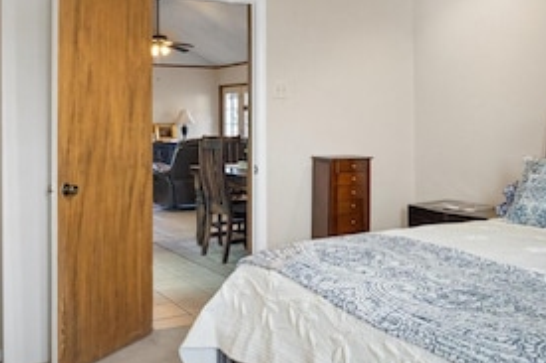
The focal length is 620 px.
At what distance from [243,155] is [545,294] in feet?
22.3

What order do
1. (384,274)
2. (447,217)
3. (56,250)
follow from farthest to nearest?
1. (447,217)
2. (56,250)
3. (384,274)

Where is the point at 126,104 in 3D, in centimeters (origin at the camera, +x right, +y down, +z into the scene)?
(-87, -47, 368)

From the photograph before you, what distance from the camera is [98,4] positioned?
341cm

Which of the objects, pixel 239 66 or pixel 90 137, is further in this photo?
pixel 239 66

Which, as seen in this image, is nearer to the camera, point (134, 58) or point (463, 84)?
point (134, 58)

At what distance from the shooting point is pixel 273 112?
4.44 meters

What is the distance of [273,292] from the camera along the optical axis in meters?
2.38

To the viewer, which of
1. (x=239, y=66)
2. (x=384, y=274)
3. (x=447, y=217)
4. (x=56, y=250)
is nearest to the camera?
(x=384, y=274)

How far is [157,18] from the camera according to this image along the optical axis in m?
9.21

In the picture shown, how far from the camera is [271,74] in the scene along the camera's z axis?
441cm

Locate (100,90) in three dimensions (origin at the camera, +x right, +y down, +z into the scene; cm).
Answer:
(-97, -52, 348)

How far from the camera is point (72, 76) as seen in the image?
10.8ft

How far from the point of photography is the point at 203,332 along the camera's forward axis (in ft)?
8.59

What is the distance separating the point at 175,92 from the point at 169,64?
54 cm

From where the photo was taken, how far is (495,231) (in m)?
3.09

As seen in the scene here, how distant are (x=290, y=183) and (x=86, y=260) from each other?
166 centimetres

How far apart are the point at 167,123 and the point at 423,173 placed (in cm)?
756

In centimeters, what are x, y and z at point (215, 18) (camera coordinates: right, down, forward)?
(-84, -240, 894)

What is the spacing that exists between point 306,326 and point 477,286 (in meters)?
0.59

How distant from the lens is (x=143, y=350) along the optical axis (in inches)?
147

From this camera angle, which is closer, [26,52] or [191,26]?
[26,52]

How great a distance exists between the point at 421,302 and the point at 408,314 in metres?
0.12
